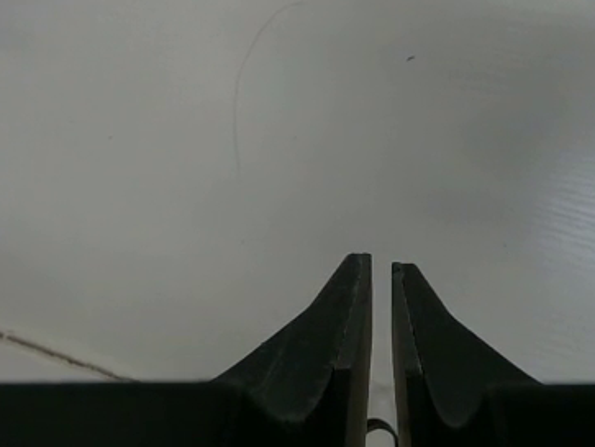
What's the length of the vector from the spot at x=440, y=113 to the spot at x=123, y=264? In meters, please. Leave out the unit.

0.213

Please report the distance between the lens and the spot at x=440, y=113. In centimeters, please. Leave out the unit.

27.0

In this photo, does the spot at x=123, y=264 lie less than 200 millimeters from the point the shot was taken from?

No

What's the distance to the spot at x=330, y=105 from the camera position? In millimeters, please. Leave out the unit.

291

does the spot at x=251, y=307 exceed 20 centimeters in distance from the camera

Yes

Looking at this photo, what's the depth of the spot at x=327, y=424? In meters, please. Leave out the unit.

0.079

